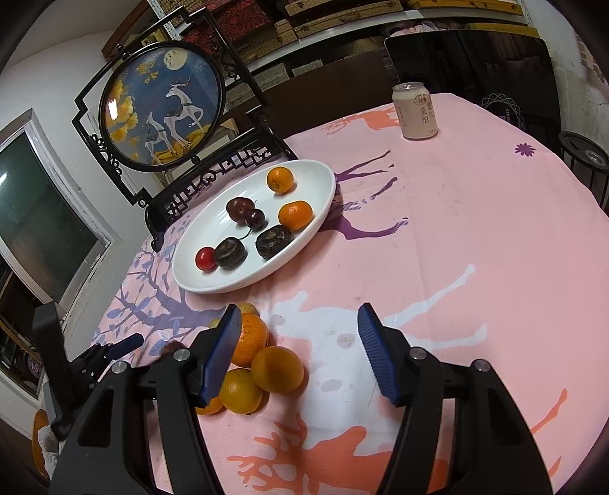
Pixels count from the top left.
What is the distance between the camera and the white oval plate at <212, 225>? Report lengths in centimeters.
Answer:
~37.8 centimeters
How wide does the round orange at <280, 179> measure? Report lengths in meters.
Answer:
~0.040 meters
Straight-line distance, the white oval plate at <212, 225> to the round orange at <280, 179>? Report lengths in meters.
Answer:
~0.143 meters
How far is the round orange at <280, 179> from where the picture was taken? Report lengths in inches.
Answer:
~13.0 inches
